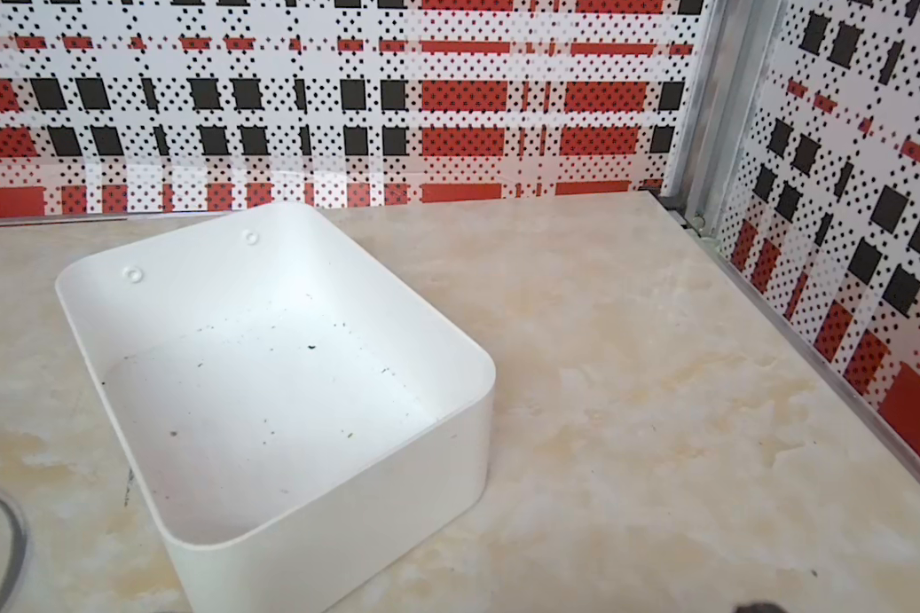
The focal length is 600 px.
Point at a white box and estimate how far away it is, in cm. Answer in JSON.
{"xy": [293, 389], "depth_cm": 30.2}
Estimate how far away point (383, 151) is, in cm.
49.1
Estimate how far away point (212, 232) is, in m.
0.313
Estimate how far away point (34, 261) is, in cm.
39.0
